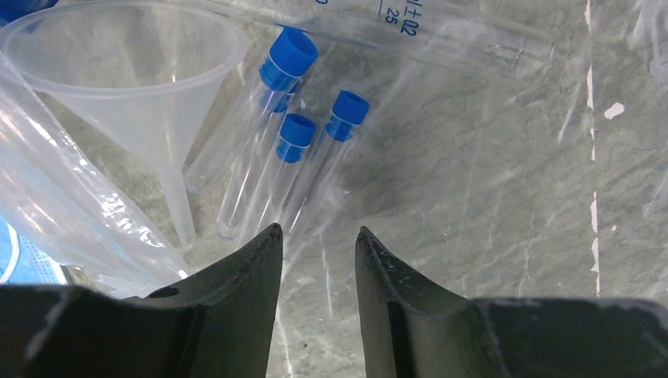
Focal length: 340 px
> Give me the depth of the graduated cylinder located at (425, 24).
12.2 cm.
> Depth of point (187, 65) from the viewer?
12.9 cm.
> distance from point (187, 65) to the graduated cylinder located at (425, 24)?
9.1 cm.
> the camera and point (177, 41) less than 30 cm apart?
Yes.
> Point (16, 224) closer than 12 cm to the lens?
No.
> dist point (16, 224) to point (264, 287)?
14.0 cm.
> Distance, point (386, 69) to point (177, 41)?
7.9 cm.
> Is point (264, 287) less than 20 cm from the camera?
Yes.
